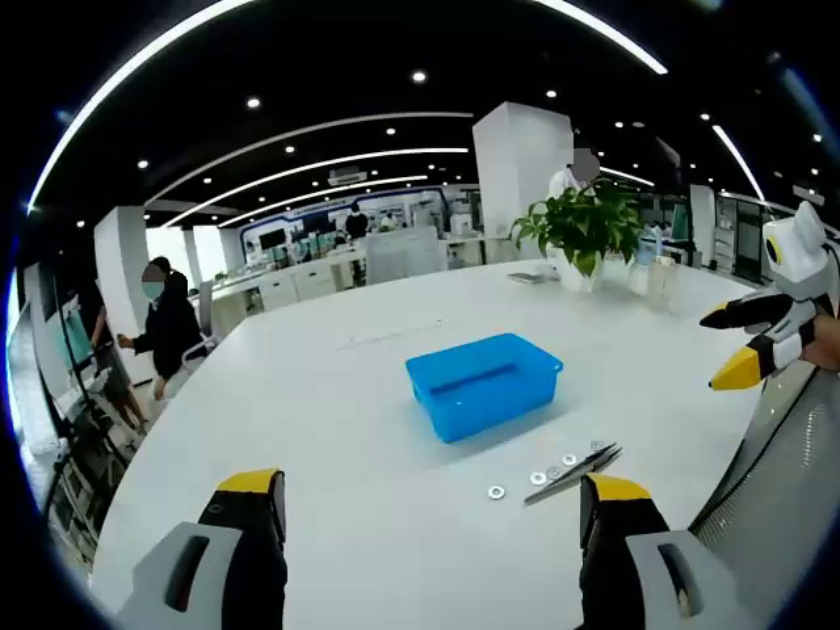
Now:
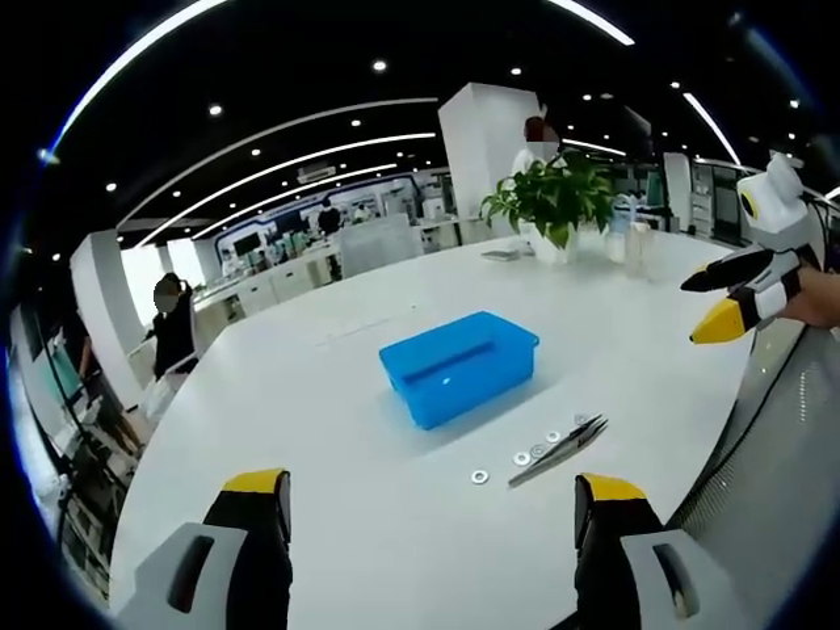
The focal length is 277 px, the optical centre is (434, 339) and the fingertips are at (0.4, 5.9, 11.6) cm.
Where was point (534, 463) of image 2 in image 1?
[550, 484]
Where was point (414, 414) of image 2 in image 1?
[436, 426]
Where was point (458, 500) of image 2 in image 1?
[473, 514]
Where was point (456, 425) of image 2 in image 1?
[477, 441]
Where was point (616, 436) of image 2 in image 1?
[628, 463]
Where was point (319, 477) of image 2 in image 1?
[333, 478]
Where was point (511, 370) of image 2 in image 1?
[532, 392]
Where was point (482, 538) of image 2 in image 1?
[494, 553]
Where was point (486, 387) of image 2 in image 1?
[508, 407]
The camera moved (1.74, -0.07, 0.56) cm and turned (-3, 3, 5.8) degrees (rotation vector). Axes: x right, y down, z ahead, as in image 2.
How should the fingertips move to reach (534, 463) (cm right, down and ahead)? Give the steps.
Same point in image 1: (550, 484)
Lens distortion: too large to triangulate
Depth: about 22.5 cm
Right of the camera: about 9.2 cm
Down from the camera: about 11.4 cm
From the fingertips = (right, down, depth) - fingertips = (9.2, 11.4, 22.5) - (0.4, 5.9, 11.6) = (8.8, 5.5, 10.9) cm
Between the fingers? no
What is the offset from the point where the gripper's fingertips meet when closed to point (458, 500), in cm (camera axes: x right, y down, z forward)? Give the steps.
Same point in image 1: (473, 514)
Lens distortion: too large to triangulate
Depth: about 21.0 cm
Right of the camera: about 2.0 cm
Down from the camera: about 13.9 cm
From the fingertips = (right, down, depth) - fingertips = (2.0, 13.9, 21.0) - (0.4, 5.9, 11.6) = (1.6, 8.0, 9.4) cm
Between the fingers? no
